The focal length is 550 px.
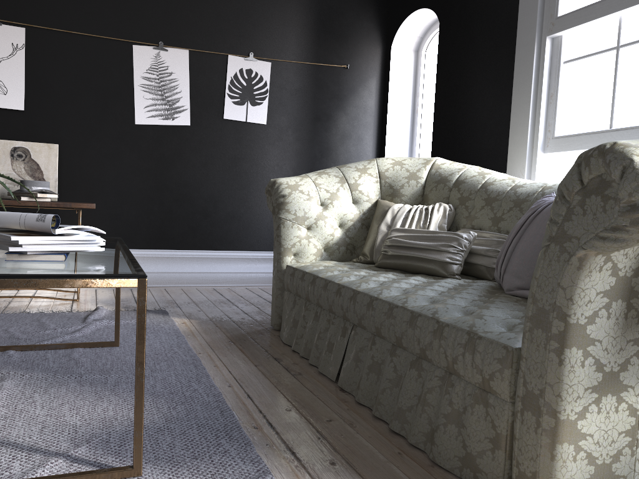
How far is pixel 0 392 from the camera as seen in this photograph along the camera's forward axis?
208cm

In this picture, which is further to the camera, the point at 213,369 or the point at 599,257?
the point at 213,369

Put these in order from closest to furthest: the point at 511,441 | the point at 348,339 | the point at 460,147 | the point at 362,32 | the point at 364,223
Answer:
the point at 511,441 < the point at 348,339 < the point at 364,223 < the point at 460,147 < the point at 362,32

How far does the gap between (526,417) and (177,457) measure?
1.00m

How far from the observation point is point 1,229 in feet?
5.95

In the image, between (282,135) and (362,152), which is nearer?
(282,135)

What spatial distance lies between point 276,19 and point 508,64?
2.26 meters

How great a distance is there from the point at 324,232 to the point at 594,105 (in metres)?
1.74

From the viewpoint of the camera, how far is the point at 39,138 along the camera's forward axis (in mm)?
4473

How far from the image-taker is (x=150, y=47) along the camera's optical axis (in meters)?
4.73

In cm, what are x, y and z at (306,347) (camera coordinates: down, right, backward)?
(49, -7, -281)

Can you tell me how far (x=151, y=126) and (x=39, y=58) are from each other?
3.22 ft

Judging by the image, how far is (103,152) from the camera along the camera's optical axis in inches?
184

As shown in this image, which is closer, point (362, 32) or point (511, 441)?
point (511, 441)

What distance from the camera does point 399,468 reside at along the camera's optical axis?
1.66 meters

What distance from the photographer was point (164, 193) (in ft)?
16.0

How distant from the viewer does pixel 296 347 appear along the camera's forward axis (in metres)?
2.91

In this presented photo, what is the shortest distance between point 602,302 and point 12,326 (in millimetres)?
3048

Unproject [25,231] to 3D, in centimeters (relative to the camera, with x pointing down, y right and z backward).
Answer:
(-6, -95, -178)

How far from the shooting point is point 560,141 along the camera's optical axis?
134 inches

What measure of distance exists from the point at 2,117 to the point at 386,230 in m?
3.24

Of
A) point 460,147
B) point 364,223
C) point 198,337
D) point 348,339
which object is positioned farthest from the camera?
point 460,147

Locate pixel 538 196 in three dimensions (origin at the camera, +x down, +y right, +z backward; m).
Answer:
(-0.28, 1.11, -2.80)
